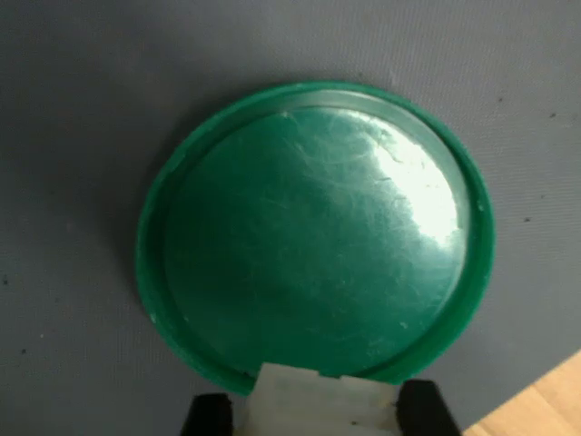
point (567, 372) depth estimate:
6.4 inches.
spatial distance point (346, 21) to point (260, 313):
2.9 inches.
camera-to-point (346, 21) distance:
4.9 inches.
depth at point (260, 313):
5.7 inches.
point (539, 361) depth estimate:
6.3 inches.
